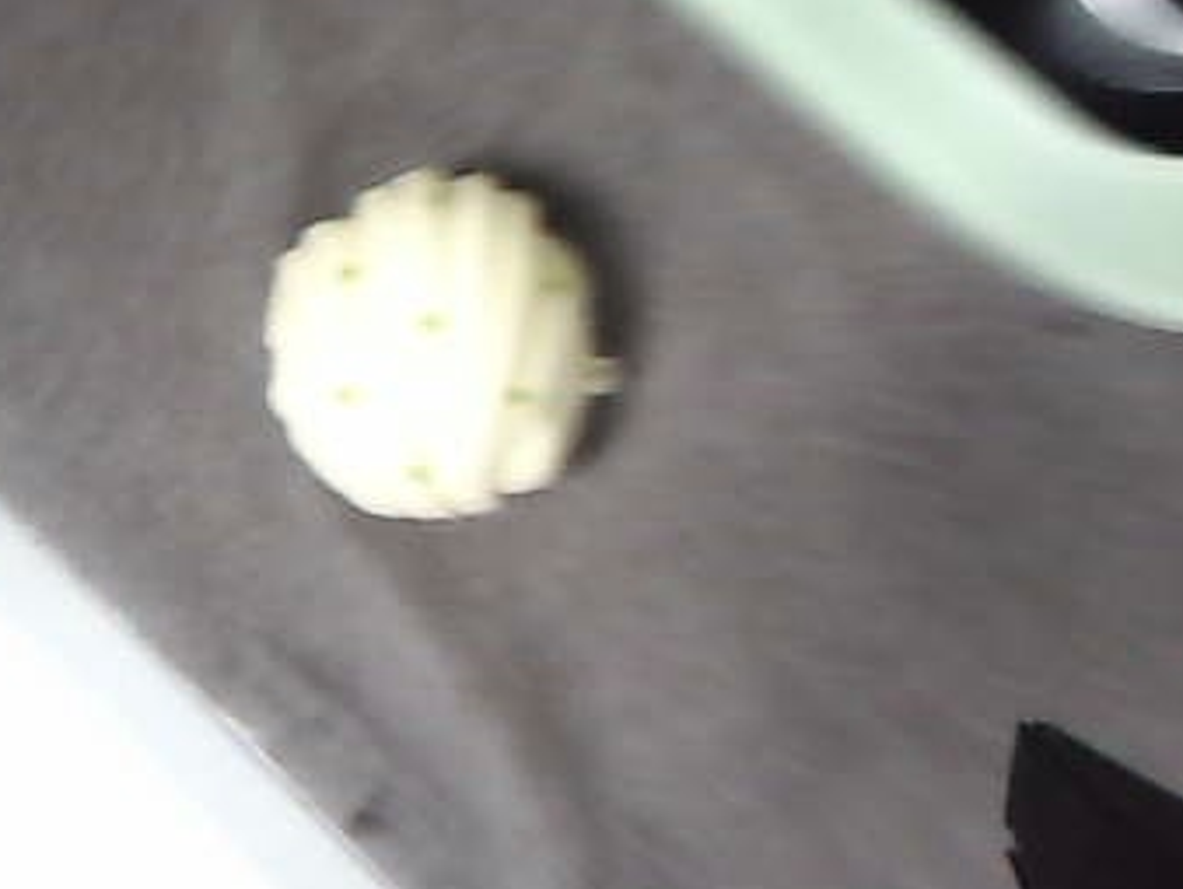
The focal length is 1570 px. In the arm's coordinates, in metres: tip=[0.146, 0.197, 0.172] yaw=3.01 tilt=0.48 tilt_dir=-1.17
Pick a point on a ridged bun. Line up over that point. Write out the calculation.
Ridged bun: pixel (435, 344)
Spot straight below the gripper: (647, 615)
Gap right in the image ≈ -0.030 m
Gap up in the image ≈ 0.043 m
Image right, in the arm's axes = (cos(yaw), sin(yaw)) = (cos(3.01), sin(3.01)) = (-0.991, 0.131)
Image up, in the arm's axes = (-sin(yaw), cos(yaw)) = (-0.131, -0.991)
Move = gap right * image right + gap up * image up = -0.030 * (-0.991, 0.131) + 0.043 * (-0.131, -0.991) = (0.024, -0.047) m
New position = tip + move = (0.146, 0.197) + (0.024, -0.047) = (0.170, 0.150) m
Distance to move = sqrt(0.024^2 + (-0.047)^2) = 0.053 m
Lined up before moving (within 0.02 m)? 0.053 >= 0.02, so no
